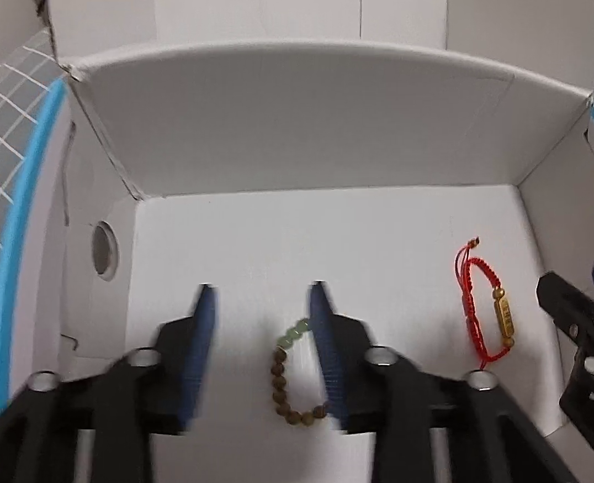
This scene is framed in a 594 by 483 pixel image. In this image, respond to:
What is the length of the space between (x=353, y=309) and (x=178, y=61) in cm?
17.2

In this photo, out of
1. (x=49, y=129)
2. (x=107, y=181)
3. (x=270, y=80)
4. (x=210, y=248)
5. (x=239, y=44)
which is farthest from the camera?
(x=210, y=248)

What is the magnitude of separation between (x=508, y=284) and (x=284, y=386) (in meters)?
0.184

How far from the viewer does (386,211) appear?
242 millimetres

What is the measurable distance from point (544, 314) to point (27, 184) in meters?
0.340

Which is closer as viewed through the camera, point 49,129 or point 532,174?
point 49,129

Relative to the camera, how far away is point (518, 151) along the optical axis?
218 mm

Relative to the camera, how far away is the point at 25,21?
481 millimetres

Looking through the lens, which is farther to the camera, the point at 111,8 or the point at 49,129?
the point at 111,8

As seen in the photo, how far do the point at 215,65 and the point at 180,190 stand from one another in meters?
0.108

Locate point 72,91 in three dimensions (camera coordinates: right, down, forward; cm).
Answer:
(-10.4, -6.9, 12.1)

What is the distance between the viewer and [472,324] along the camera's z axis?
0.211 meters

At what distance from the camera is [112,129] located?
0.509 feet

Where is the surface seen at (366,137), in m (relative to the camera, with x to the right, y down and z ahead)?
(0.043, -0.061, 0.195)

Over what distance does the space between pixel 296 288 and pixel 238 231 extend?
5.4cm

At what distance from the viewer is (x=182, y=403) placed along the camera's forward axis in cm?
6.7

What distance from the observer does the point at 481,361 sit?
0.203m

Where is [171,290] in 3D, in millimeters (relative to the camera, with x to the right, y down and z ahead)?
(-78, 32, 202)

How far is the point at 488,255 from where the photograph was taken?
9.31 inches

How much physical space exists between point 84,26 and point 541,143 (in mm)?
321

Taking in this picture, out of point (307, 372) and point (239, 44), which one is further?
point (307, 372)

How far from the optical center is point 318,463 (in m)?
0.172

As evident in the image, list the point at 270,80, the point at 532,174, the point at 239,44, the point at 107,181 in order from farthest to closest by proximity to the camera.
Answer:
the point at 532,174, the point at 107,181, the point at 270,80, the point at 239,44
